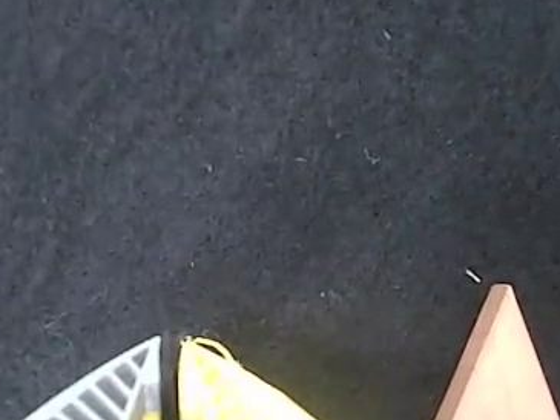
- the surface at (137, 267) / the surface at (534, 221) distance (cm): 8.6
- distance from the surface at (220, 43) to the surface at (46, 115) (cm): 3.9
- camera depth of the surface at (534, 221) (cm): 15.9
- distance from camera to the surface at (533, 380) (cm): 15.0
- the surface at (169, 60) distance to camera (cm): 14.6
- distance between the surface at (169, 60) and the surface at (533, 380) (cm): 10.1
- measured depth of the surface at (508, 126) (cm): 16.0
